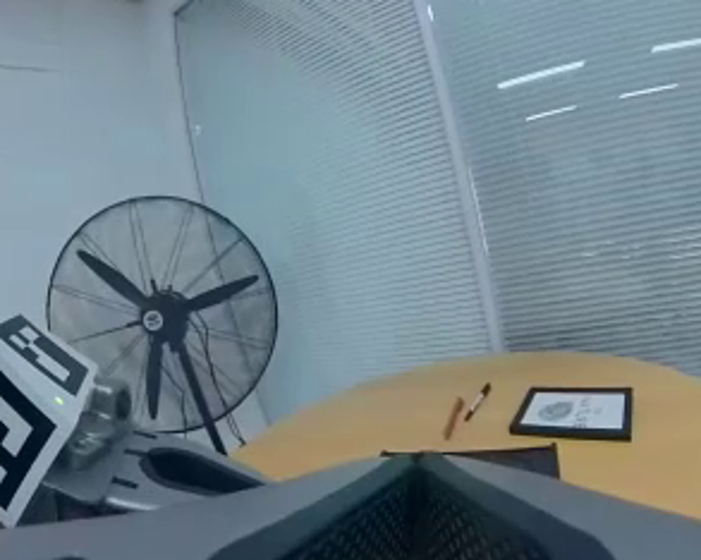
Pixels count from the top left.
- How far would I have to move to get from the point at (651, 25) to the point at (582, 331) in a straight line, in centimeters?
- 84.0 cm
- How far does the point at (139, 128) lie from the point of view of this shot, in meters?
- 1.486 m
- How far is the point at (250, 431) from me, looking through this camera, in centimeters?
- 155.3 cm
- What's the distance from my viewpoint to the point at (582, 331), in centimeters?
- 85.1 cm
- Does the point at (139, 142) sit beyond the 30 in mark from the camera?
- Yes
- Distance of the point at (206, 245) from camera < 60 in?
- Yes
